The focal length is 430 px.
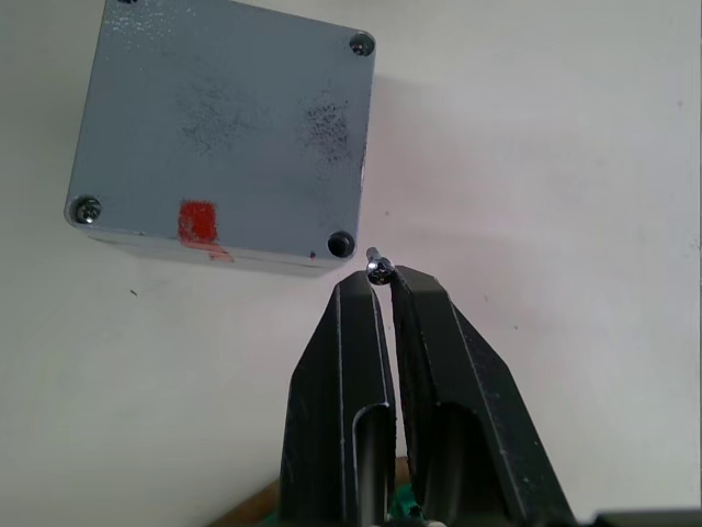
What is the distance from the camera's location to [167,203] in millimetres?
116

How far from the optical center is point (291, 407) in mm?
63

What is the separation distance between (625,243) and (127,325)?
0.221 m

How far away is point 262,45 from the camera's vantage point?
0.414ft

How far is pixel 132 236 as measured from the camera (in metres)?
0.116

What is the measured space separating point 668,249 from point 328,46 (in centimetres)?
18.8

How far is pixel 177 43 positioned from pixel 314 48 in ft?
0.129

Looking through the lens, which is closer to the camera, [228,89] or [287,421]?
[287,421]

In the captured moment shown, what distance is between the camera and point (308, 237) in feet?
0.397

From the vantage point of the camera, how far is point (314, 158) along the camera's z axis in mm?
124

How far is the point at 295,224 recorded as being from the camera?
0.121 meters

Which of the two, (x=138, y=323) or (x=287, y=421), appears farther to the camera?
(x=138, y=323)

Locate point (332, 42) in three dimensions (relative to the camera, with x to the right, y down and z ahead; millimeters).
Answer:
(-5, -67, 131)

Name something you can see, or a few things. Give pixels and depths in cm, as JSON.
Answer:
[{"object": "small screw", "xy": [377, 265], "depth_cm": 10.6}]

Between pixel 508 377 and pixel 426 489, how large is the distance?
0.022 m

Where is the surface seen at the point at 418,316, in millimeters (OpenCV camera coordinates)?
(12, 10, 75)

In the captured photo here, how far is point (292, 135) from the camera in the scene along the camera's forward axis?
12.4 cm

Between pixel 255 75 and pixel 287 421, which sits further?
pixel 255 75
